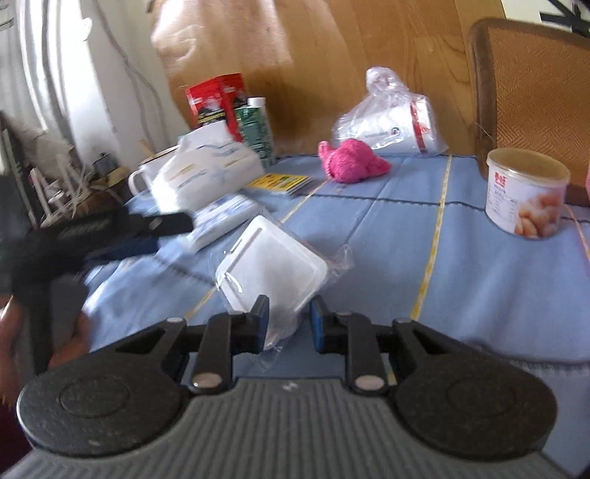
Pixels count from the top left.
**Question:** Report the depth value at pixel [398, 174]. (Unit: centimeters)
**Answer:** about 31.9 cm

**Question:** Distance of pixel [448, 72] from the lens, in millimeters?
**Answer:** about 334 mm

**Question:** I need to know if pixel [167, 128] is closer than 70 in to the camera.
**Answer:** yes

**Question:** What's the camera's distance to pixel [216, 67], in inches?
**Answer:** about 20.5 in

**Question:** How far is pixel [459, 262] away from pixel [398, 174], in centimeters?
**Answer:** about 17.7 cm

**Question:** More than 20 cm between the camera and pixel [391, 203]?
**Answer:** yes

